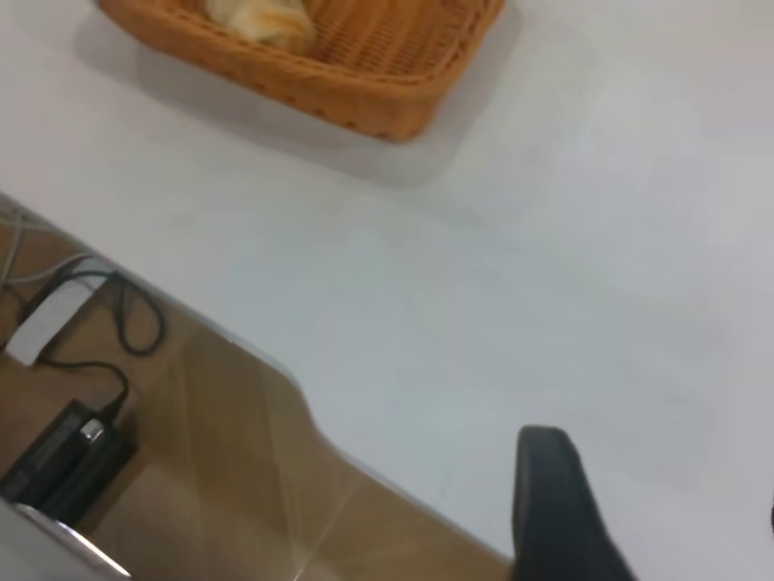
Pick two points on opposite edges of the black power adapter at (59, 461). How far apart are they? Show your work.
Real size ~ 13.9 cm
Endpoints: (35, 441), (98, 494)
Apparent size = sqrt((98 - 35)**2 + (494 - 441)**2) = 82 px
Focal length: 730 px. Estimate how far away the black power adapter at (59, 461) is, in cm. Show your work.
Depth = focal length * real size / apparent size = 730 * 13.9 / 82 = 123.7 cm
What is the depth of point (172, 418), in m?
1.310
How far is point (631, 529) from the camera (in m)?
0.407
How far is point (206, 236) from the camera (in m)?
0.479
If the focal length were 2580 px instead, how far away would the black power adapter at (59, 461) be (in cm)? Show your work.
Depth = focal length * real size / apparent size = 2580 * 13.9 / 82 = 437.3 cm
